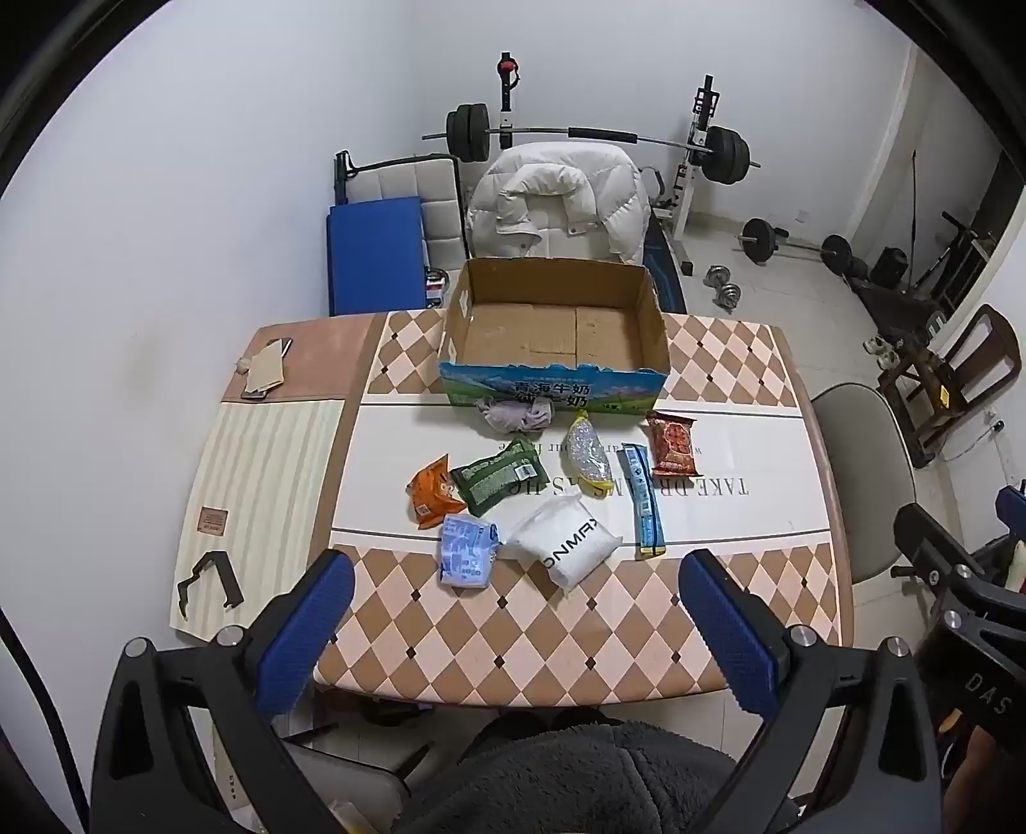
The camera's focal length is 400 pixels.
Considering only the vertical axis of the image, is the cardboard box at (568, 331) down or up from the blue foil packet at (472, 543)? -> Up
Based on the image, is the blue foil packet at (472, 543) less than 3.4 cm across? -> No
To get the orange snack packet at (429, 487) onto the cardboard box at (568, 331), is the required image direction down or up? -> Up
